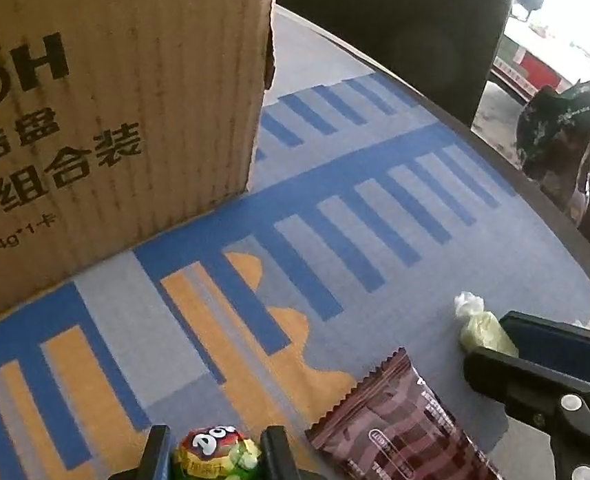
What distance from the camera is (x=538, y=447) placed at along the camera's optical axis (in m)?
0.133

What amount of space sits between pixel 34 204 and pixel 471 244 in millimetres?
176

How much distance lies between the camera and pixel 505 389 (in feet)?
0.408

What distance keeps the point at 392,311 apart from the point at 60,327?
0.121m

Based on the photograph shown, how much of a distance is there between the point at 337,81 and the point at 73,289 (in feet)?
0.636

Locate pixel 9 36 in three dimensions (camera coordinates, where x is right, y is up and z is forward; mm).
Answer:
(-55, 47, 67)

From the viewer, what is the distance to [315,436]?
11.7 cm

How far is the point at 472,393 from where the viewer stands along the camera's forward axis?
141mm

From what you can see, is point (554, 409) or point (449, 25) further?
point (449, 25)

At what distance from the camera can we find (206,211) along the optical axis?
6.58 inches

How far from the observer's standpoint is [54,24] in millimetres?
72

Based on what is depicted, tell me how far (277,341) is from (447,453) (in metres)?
0.069

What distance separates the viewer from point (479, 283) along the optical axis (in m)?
0.173

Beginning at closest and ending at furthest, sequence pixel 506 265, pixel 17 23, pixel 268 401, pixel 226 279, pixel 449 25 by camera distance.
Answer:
pixel 17 23, pixel 268 401, pixel 226 279, pixel 506 265, pixel 449 25

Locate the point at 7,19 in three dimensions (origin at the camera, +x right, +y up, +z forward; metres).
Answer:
(-0.054, 0.049, 0.064)

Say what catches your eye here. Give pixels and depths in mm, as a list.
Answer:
- green lollipop (215, 466): 94 mm

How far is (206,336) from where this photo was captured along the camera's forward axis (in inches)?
5.38

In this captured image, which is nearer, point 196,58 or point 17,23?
point 17,23
